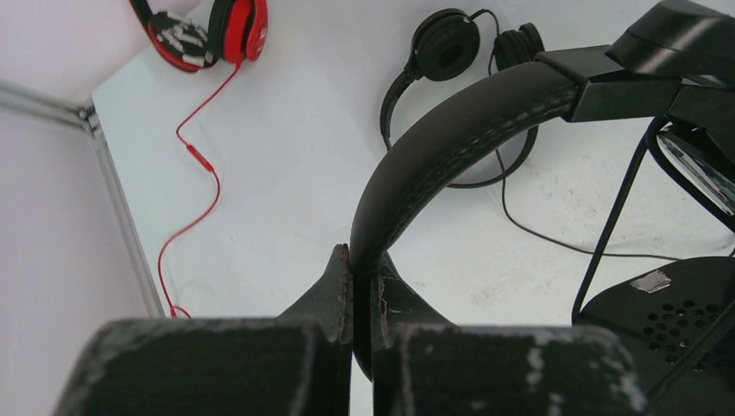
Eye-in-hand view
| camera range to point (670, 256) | 342 millimetres. |
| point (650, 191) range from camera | 351 millimetres. |
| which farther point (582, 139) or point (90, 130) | Point (90, 130). |
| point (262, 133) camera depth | 487 millimetres. |
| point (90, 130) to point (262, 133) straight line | 357 millimetres. |
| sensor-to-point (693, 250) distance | 337 millimetres. |
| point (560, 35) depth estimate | 386 millimetres. |
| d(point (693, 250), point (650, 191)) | 63 millimetres. |
